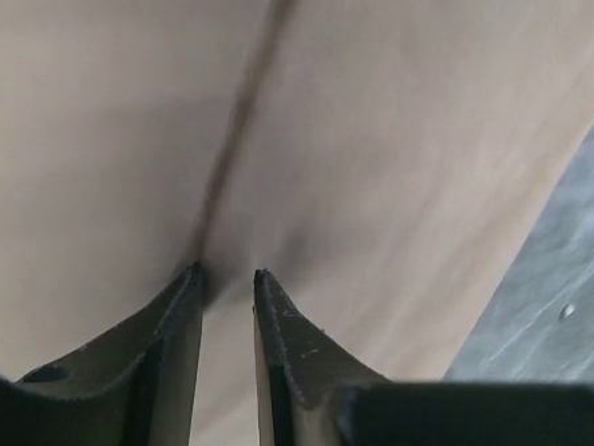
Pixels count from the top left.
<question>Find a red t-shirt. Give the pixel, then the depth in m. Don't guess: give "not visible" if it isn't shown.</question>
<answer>not visible</answer>
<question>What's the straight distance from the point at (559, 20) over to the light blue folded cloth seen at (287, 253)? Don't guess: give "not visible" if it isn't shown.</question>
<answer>not visible</answer>
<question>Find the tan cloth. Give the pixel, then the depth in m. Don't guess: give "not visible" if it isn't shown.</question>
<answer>(23, 94), 0.110 meters</answer>
